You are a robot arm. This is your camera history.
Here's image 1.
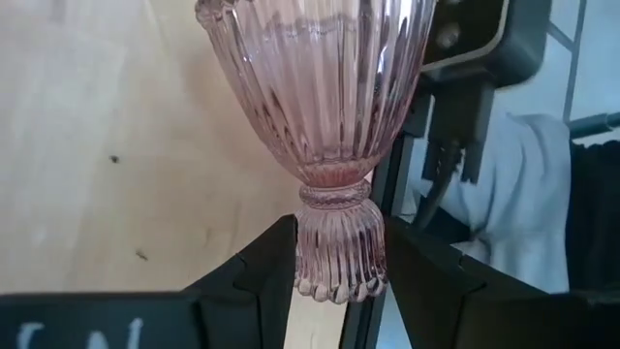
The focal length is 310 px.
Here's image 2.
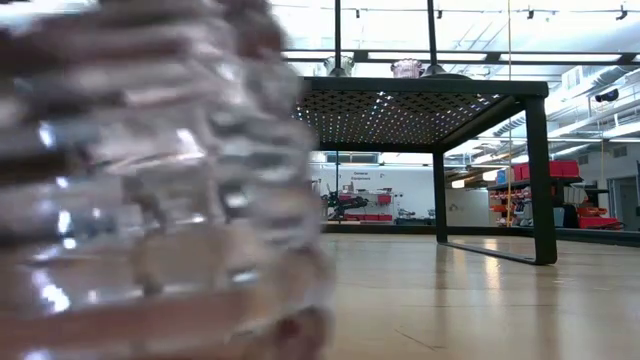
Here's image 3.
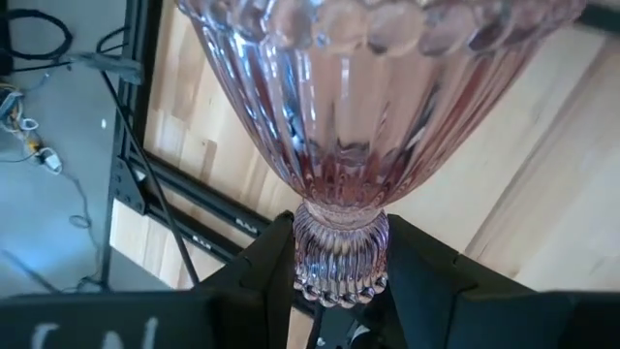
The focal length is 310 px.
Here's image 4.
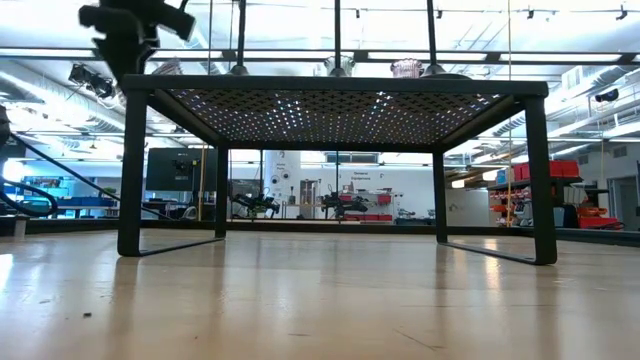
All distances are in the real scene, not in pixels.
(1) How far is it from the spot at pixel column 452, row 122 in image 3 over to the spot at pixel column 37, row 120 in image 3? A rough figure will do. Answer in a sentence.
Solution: The estimated distance from the spot at pixel column 37, row 120 in image 3 to the spot at pixel column 452, row 122 in image 3 is 245 cm.
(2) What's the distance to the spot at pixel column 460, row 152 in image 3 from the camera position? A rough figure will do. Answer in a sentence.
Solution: Looking through the camera, the spot at pixel column 460, row 152 in image 3 is about 26 cm away.
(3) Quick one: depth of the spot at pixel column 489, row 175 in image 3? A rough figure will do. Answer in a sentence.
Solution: The camera is separated from the spot at pixel column 489, row 175 in image 3 by 26 cm.
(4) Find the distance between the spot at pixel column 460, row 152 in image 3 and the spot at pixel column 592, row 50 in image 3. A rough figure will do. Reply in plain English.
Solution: Straight-line distance, the spot at pixel column 460, row 152 in image 3 to the spot at pixel column 592, row 50 in image 3: 11 cm.
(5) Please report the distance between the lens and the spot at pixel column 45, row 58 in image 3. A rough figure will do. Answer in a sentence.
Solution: Relative to the camera, the spot at pixel column 45, row 58 in image 3 sits at a depth of 163 cm.
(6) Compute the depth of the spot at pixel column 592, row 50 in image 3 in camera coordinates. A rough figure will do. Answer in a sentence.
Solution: The distance between the lens and the spot at pixel column 592, row 50 in image 3 is 22 cm.
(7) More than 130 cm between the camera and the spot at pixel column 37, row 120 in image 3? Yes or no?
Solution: Yes
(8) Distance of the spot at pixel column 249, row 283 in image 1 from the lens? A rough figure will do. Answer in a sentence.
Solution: From the look of it, the spot at pixel column 249, row 283 in image 1 is 6 cm from the camera.
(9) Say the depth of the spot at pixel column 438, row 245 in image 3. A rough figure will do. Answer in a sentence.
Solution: The spot at pixel column 438, row 245 in image 3 is at a depth of 8 cm.
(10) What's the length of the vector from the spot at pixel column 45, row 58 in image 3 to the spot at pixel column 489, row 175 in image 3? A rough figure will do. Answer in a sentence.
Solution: distance from the spot at pixel column 45, row 58 in image 3 to the spot at pixel column 489, row 175 in image 3 is roughly 216 cm
